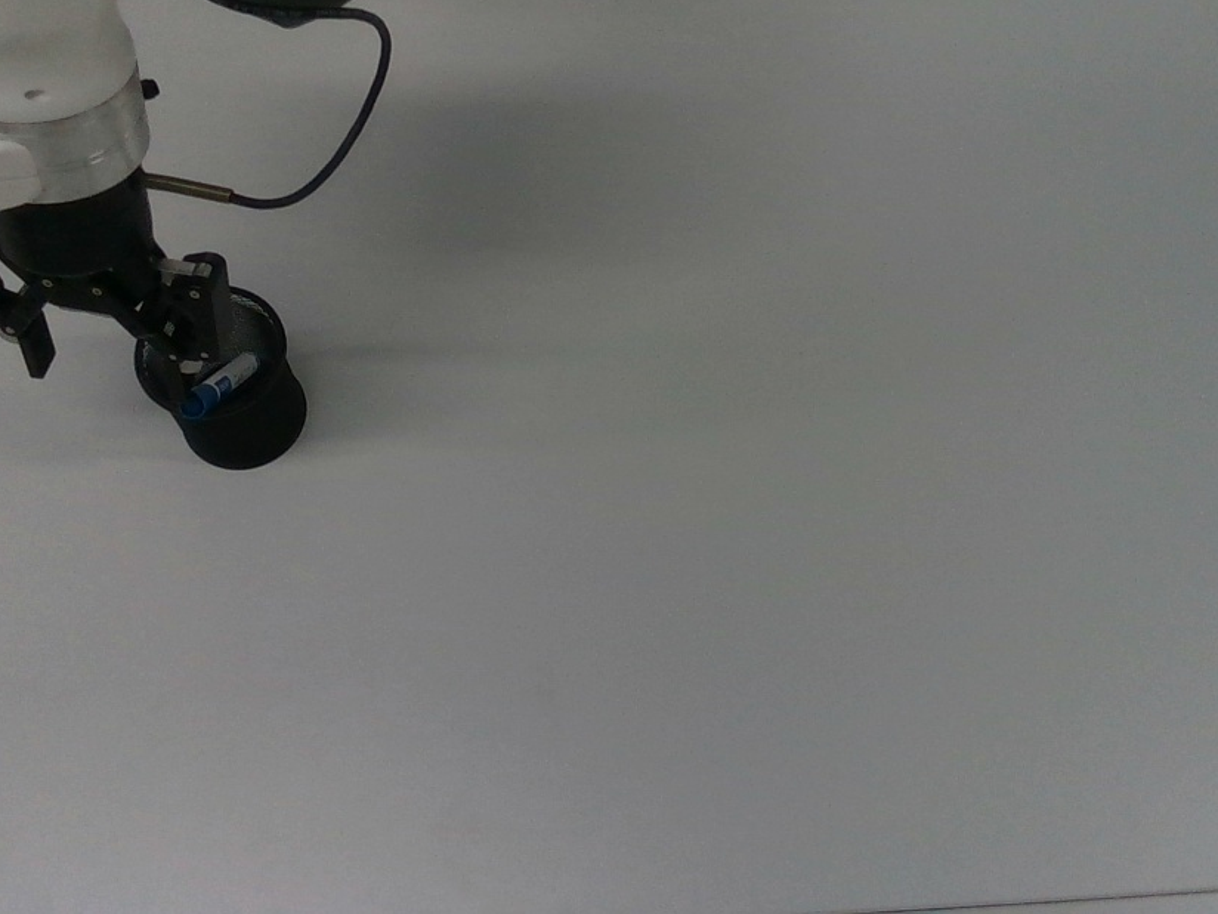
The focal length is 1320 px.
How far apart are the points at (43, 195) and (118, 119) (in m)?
0.049
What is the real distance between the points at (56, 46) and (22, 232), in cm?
11.6
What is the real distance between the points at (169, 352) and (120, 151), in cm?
14.7
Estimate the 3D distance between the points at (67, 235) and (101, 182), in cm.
3.8
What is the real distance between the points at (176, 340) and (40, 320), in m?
0.087
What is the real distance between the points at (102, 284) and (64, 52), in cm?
15.7
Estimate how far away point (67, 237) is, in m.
0.625
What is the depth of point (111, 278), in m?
0.678
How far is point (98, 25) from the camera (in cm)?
55.3
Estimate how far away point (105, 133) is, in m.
0.588
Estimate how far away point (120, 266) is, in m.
0.671
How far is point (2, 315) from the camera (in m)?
0.711
